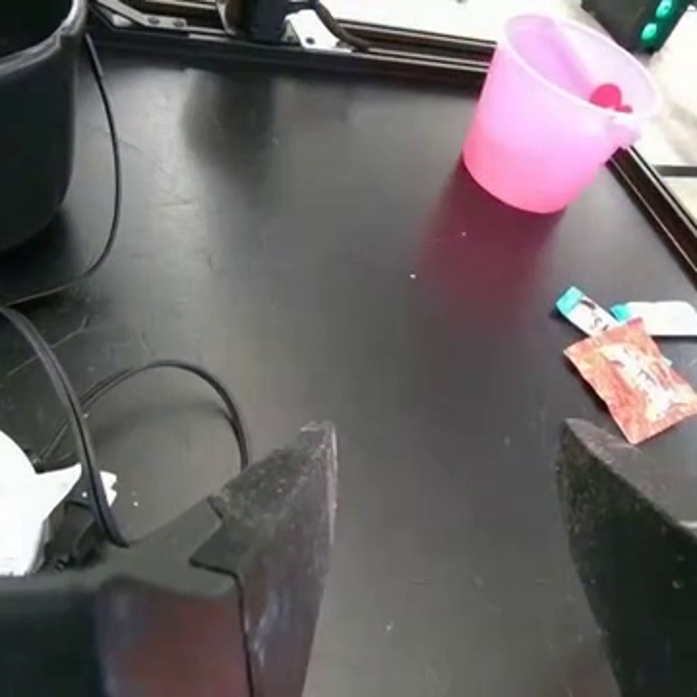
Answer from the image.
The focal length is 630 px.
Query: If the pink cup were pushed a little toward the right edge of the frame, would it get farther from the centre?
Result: yes
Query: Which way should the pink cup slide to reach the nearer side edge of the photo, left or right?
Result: right
